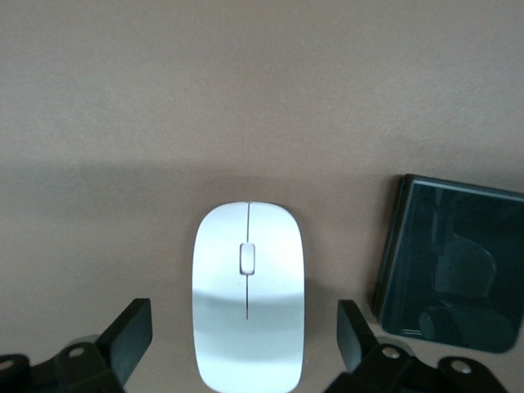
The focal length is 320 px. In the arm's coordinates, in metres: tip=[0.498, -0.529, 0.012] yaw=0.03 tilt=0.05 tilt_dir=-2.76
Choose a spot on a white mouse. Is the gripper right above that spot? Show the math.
White mouse: at (248, 295)
Going straight down, the gripper lands at: (244, 320)
Gap right in the image: about 0.002 m
Gap up in the image: about 0.016 m
Image right, in the arm's axes = (cos(yaw), sin(yaw)) = (cos(0.03), sin(0.03)) = (1.000, 0.030)
Image up, in the arm's axes = (-sin(yaw), cos(yaw)) = (-0.030, 1.000)
Move = gap right * image right + gap up * image up = 0.002 * (1.000, 0.030) + 0.016 * (-0.030, 1.000) = (0.002, 0.016) m
New position = tip + move = (0.498, -0.529) + (0.002, 0.016) = (0.500, -0.513) m
Distance to move = sqrt(0.002^2 + 0.016^2) = 0.016 m
Lined up (within 0.02 m)? 0.016 < 0.02, so yes
